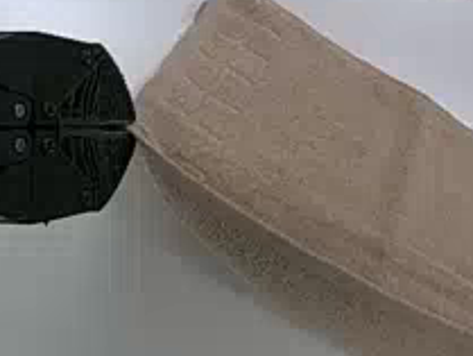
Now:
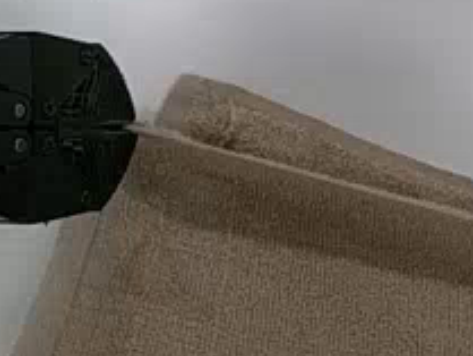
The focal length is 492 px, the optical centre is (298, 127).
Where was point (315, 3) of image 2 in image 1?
out of view
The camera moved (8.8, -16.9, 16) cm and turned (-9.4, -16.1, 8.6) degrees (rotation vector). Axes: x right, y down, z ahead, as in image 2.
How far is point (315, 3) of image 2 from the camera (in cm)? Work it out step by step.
Match in image 1: out of view, so can't triangulate
Estimated depth ≈ 27.4 cm
